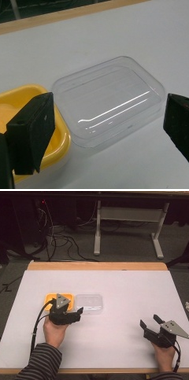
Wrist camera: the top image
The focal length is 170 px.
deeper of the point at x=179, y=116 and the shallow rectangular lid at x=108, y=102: The shallow rectangular lid at x=108, y=102
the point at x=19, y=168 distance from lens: 7 cm
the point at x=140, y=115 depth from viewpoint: 21 cm
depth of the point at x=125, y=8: 40 cm
